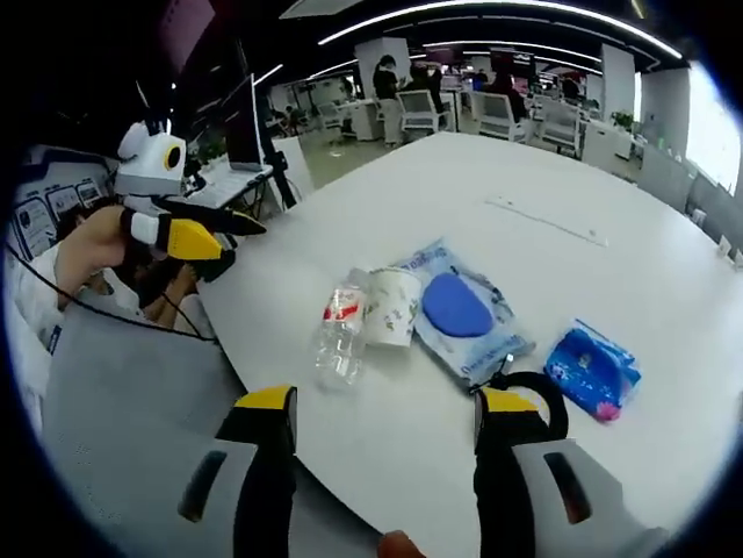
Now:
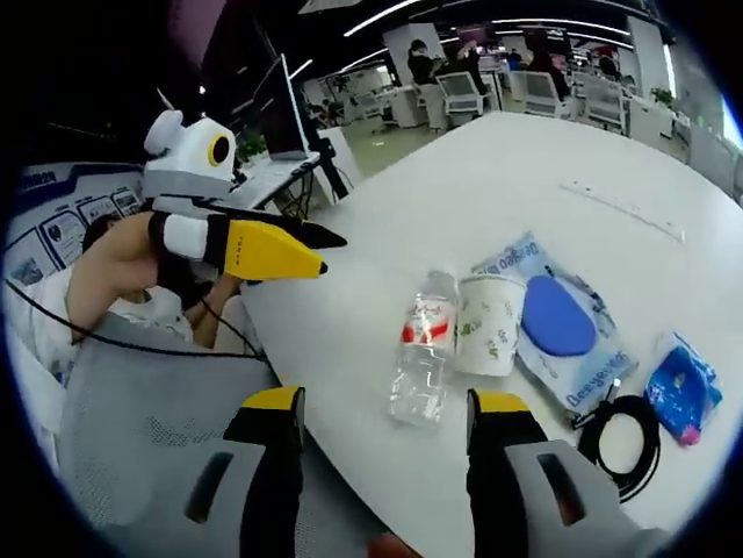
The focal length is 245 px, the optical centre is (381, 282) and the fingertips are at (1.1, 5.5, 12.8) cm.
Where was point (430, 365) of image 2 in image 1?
[343, 336]
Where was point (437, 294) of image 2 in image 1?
[352, 285]
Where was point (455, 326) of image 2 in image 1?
[364, 308]
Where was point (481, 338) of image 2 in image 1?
[379, 315]
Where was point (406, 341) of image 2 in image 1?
[326, 319]
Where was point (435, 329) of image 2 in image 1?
[347, 309]
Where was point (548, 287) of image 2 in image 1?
[451, 283]
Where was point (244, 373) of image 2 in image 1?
[201, 351]
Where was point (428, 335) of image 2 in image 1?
[341, 313]
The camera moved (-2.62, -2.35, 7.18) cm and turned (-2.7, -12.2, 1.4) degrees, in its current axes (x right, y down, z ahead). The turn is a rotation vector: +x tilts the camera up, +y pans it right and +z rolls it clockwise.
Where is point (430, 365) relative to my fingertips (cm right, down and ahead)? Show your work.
Match in image 1: (343, 336)
Lens distortion: too large to triangulate
Depth ~ 19.8 cm
Right of the camera ~ 4.1 cm
Down from the camera ~ 7.1 cm
From the fingertips = (right, down, depth) - fingertips = (4.1, 7.1, 19.8) - (1.1, 5.5, 12.8) = (3.0, 1.6, 7.0) cm
Would the fingertips close on that exact spot? no
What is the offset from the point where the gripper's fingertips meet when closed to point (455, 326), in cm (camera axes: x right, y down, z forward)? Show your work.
Match in image 1: (364, 308)
Lens distortion: too large to triangulate
Depth ~ 20.9 cm
Right of the camera ~ 6.6 cm
Down from the camera ~ 3.8 cm
From the fingertips = (right, down, depth) - fingertips = (6.6, 3.8, 20.9) - (1.1, 5.5, 12.8) = (5.5, -1.7, 8.1) cm
Would the fingertips close on that exact spot? no
